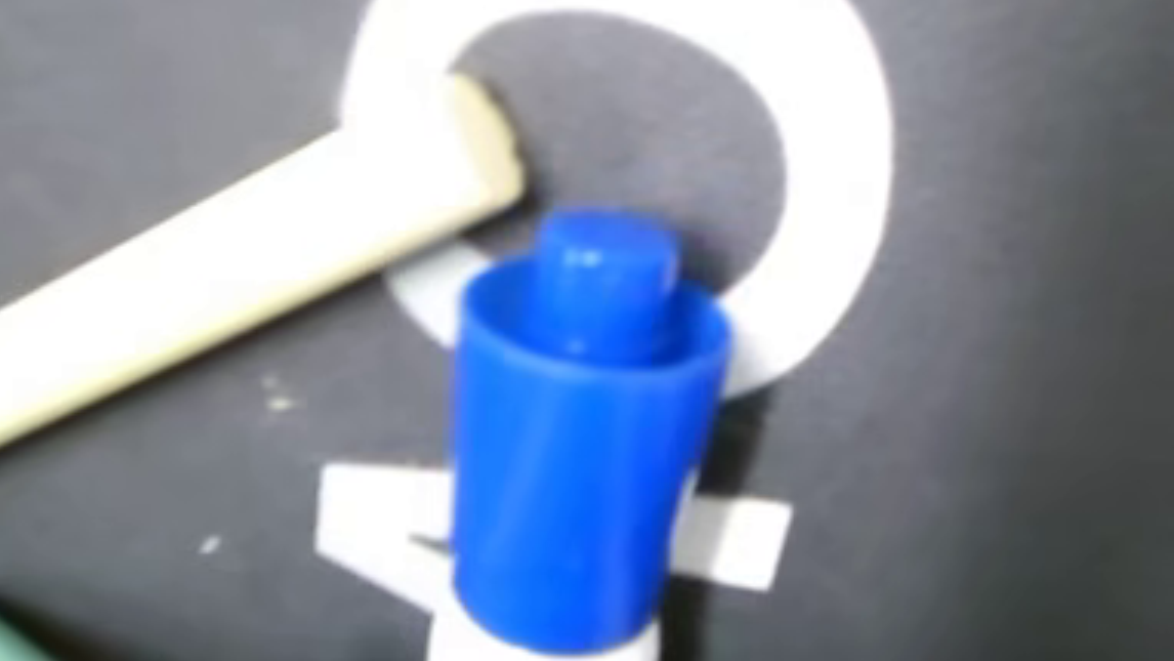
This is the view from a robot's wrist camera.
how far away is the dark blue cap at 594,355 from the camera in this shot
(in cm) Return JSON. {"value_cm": 6.5}
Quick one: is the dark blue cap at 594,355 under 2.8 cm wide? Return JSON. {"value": true}
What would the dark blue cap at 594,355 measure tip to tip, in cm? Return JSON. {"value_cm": 2.9}
